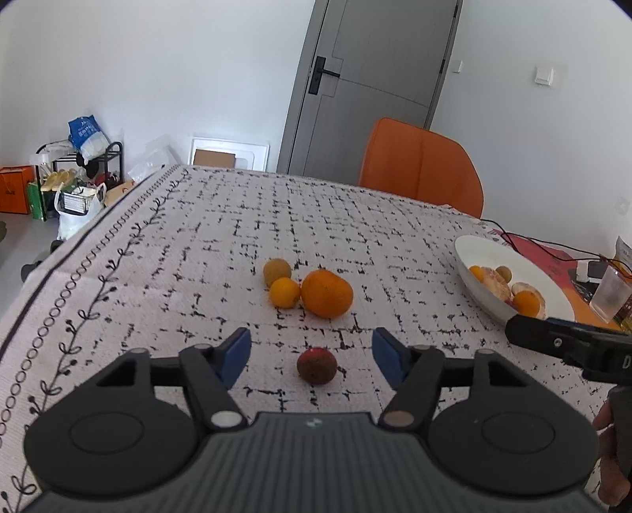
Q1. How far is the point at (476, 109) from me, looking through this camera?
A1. 121.0 cm

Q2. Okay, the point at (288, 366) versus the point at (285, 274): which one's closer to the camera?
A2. The point at (288, 366)

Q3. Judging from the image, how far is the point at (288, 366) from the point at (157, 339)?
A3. 9.4 cm

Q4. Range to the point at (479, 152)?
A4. 121.5 cm

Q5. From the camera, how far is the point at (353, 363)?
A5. 20.8 cm

